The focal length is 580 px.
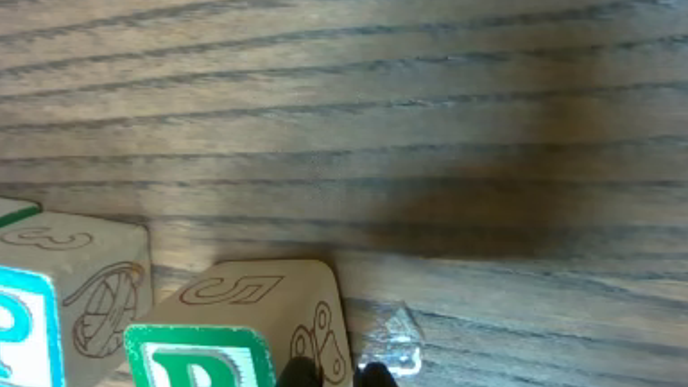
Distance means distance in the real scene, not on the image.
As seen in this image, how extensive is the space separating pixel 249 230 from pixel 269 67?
36mm

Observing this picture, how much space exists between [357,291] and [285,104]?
0.137ft

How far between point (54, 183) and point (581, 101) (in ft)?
0.39

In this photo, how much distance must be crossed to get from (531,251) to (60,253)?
9.3cm

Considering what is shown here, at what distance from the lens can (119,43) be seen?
12.5 centimetres

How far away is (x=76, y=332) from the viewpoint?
0.11 meters

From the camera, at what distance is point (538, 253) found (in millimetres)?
111

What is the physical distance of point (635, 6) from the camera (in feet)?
0.31

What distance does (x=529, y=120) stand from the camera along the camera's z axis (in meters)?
0.10

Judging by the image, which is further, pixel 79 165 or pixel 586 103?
pixel 79 165

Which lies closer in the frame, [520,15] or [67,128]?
[520,15]

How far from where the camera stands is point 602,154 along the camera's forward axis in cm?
10.3

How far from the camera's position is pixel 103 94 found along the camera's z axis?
5.09 inches

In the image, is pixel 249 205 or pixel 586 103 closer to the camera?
pixel 586 103

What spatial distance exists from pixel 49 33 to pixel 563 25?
108mm

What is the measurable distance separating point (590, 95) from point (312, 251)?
6.3 centimetres

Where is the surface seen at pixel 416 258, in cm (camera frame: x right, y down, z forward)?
(1.5, 1.3, 11.8)

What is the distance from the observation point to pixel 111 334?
4.91 inches

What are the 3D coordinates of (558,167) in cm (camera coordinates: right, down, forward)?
(3.9, -0.5, 10.6)

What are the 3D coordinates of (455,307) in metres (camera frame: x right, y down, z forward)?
(0.023, 0.023, 0.118)

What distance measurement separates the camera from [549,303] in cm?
11.3
